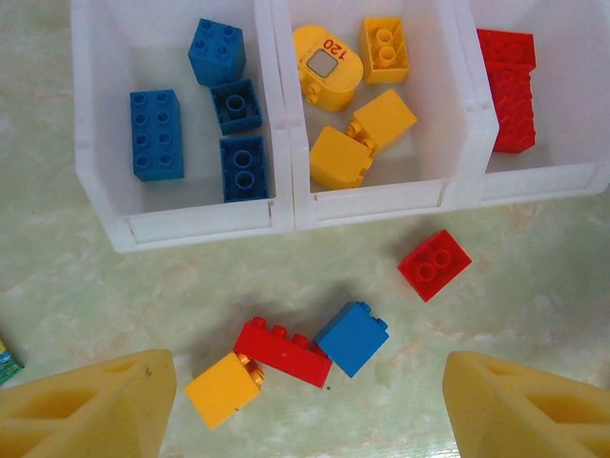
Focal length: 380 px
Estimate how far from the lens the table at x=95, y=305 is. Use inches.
Somewhere near 10.6 in.
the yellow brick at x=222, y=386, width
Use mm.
It's about 39 mm across.
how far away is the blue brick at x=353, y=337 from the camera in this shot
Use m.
0.250 m or so.
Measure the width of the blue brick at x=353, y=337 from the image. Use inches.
My estimate is 1.5 in.
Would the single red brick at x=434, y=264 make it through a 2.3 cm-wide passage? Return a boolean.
false
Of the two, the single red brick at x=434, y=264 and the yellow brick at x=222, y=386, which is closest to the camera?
That would be the yellow brick.
